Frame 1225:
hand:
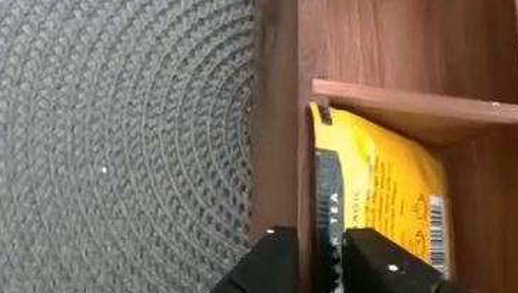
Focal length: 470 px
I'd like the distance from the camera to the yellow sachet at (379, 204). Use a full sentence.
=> From the look of it, the yellow sachet at (379, 204) is 118 mm from the camera.
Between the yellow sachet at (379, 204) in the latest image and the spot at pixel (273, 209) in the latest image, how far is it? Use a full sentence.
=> The spot at pixel (273, 209) in the latest image and the yellow sachet at (379, 204) in the latest image sit about 28 mm from each other.
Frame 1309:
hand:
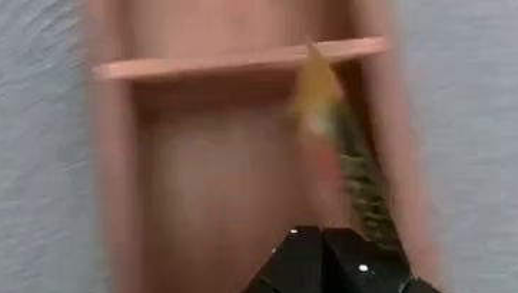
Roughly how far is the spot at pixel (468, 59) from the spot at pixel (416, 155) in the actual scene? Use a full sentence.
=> Measured in 3D, the distance from the spot at pixel (468, 59) to the spot at pixel (416, 155) is 45 mm.
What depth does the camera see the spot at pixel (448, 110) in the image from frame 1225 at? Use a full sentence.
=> From the lens, the spot at pixel (448, 110) in the image from frame 1225 is about 125 mm away.
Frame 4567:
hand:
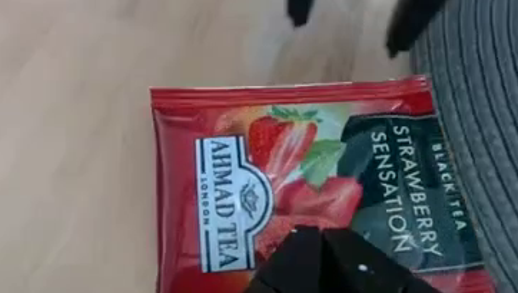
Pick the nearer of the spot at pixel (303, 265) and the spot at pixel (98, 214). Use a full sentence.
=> Looking at the spot at pixel (303, 265) and the spot at pixel (98, 214), what sits nearer the lens is the spot at pixel (303, 265).
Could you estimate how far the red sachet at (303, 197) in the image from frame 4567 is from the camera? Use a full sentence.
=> The distance from the camera to the red sachet at (303, 197) in the image from frame 4567 is 110 mm.
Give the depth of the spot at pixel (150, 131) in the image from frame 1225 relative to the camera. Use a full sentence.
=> The distance between the lens and the spot at pixel (150, 131) in the image from frame 1225 is 149 mm.
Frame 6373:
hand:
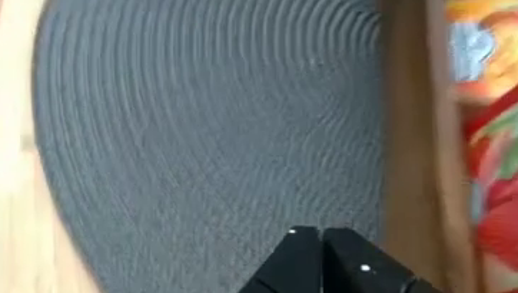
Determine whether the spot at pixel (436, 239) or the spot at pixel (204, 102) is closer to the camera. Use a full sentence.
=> In the depth comparison of the spot at pixel (436, 239) and the spot at pixel (204, 102), the closer one is the spot at pixel (436, 239).
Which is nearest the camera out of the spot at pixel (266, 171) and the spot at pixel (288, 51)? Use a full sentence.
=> In this photo, of the spot at pixel (266, 171) and the spot at pixel (288, 51), the one closer to the camera is the spot at pixel (266, 171).
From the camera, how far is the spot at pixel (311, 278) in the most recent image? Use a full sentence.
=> The spot at pixel (311, 278) in the most recent image has a depth from the camera of 77 mm.
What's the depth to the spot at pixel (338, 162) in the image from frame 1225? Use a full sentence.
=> The estimated depth of the spot at pixel (338, 162) in the image from frame 1225 from the camera is 109 mm.
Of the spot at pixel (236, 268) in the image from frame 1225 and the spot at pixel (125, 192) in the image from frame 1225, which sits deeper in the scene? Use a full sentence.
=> Looking at the spot at pixel (236, 268) in the image from frame 1225 and the spot at pixel (125, 192) in the image from frame 1225, the one further back is the spot at pixel (125, 192) in the image from frame 1225.
